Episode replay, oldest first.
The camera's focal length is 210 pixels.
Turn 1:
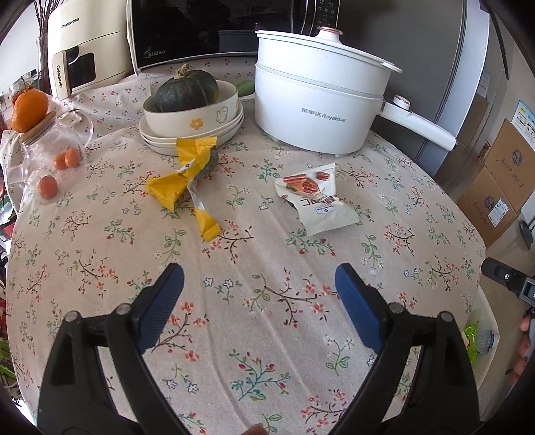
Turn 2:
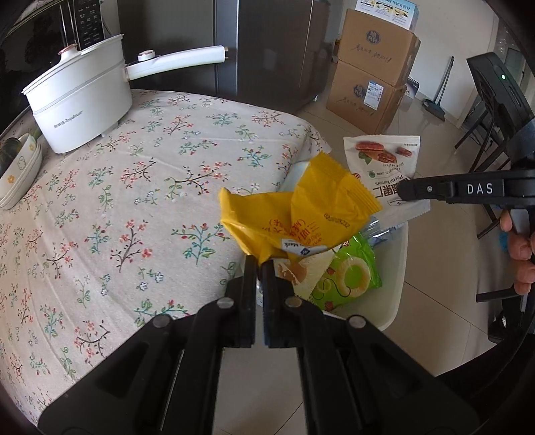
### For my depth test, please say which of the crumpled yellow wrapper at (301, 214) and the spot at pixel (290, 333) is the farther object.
the crumpled yellow wrapper at (301, 214)

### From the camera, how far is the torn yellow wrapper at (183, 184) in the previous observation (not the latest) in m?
0.215 m

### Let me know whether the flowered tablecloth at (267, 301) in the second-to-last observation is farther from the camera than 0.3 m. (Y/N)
N

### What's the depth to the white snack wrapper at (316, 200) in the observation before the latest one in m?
0.221 m

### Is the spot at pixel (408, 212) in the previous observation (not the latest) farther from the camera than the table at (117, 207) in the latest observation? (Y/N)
Y

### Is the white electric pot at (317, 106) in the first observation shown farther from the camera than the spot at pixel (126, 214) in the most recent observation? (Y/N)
Y

